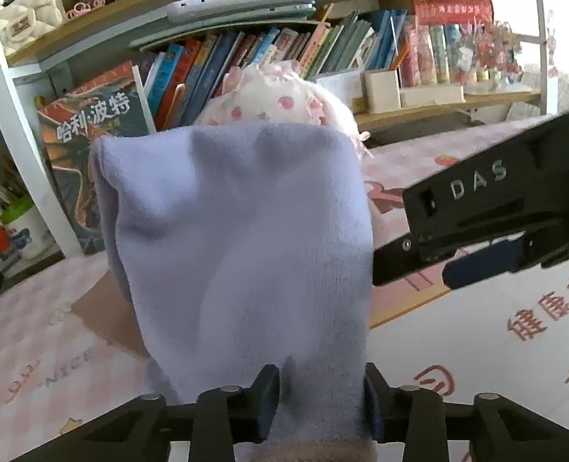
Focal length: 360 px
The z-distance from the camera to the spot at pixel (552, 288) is 234 mm.
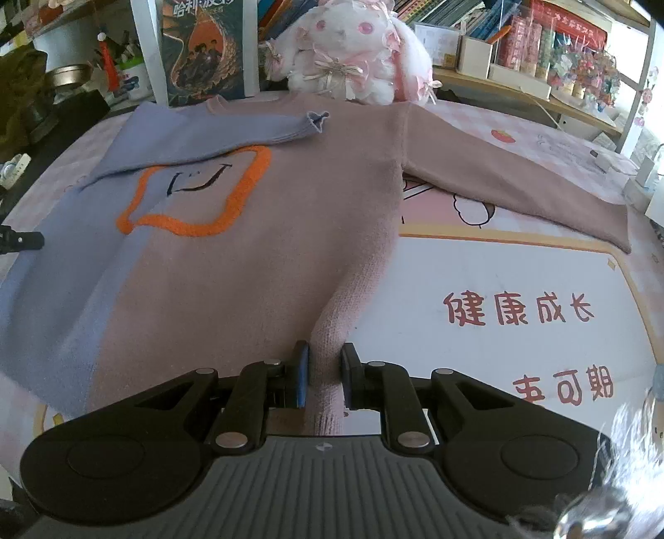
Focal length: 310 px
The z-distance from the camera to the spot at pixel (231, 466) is 48 mm.
